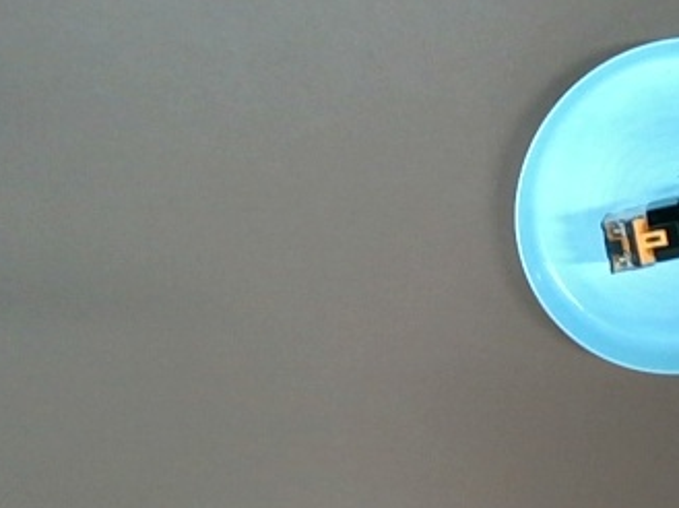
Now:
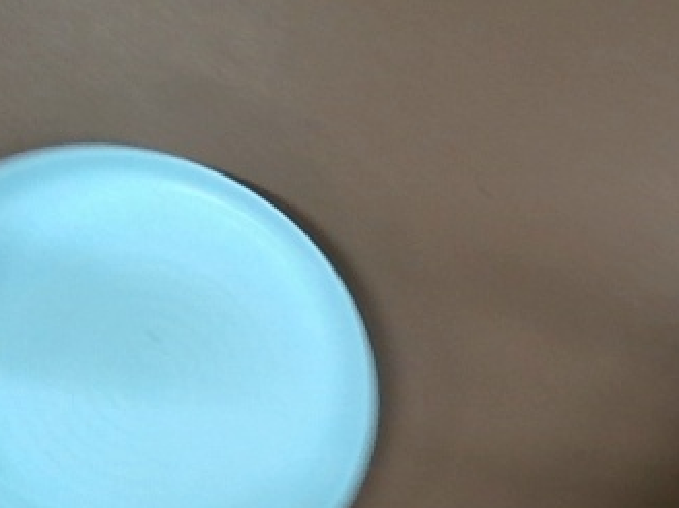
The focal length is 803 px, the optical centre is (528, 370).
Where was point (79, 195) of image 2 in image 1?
[621, 86]
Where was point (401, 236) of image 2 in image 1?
out of view
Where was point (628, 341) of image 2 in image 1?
out of view
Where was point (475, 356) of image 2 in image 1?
out of view
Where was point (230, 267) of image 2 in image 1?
out of view
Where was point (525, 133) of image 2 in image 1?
out of view
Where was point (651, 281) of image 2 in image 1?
out of view
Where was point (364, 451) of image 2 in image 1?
out of view
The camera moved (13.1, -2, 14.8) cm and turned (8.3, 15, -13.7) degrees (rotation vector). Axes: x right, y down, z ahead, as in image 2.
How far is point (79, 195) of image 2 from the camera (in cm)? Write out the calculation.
Same point in image 1: (621, 86)
Lens distortion: small
Without the rotation = (621, 86) rotated by (-8.3, -15, 13.7) degrees = (460, 216)
Parallax in x = 460 - 79 = 381 px
Pixels from centre = 460 - 528 = -68 px
Depth = (focal length * move right - pixels from centre * move ahead) / parallax = (803 * 13.1 - (-68) * 14.8) / 381 = (10519.3 - (-1006.4)) / 381 = 11525.7 / 381 = 30.3 cm
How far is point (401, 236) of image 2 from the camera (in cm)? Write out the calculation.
Same point in image 1: out of view, so can't triangulate
Depth by eye: about 32.5 cm
